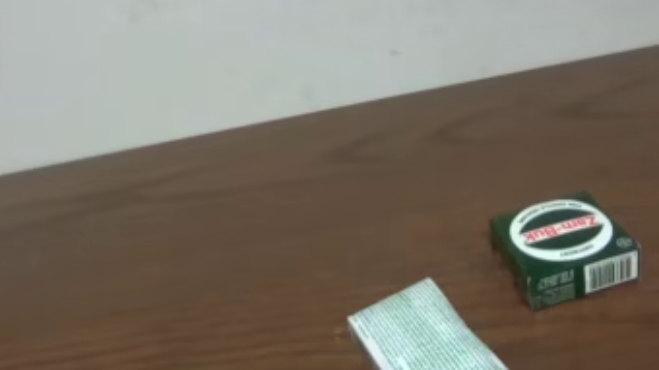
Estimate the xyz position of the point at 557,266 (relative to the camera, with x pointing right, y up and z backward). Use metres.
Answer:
(0.120, -0.043, -0.321)

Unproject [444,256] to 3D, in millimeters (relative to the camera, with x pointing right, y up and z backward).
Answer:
(72, -45, -387)

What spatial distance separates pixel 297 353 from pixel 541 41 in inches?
15.34

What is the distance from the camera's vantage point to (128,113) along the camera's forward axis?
631 mm

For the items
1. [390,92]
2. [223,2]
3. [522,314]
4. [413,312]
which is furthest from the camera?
[390,92]

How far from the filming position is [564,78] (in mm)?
559

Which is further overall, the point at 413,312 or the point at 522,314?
the point at 522,314

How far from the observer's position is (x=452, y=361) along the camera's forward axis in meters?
0.27

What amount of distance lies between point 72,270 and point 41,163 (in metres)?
0.23

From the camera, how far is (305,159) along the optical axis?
543mm

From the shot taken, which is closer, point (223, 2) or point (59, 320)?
point (59, 320)

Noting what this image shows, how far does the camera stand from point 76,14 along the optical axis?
584 millimetres

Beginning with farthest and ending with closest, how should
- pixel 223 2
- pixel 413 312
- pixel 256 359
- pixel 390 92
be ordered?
pixel 390 92 > pixel 223 2 > pixel 256 359 > pixel 413 312

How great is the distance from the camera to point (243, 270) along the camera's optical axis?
427mm

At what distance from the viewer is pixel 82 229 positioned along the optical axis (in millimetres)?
530

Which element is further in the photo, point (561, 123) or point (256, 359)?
point (561, 123)

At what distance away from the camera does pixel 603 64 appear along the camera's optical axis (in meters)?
0.56

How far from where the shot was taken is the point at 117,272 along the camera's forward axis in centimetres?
46.2

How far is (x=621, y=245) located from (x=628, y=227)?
0.05 metres

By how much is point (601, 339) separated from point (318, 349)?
5.83 inches

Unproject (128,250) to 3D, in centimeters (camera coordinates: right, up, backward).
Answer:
(-14.9, -5.0, -48.3)

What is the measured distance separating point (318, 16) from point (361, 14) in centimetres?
3.9

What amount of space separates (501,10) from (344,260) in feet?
0.98
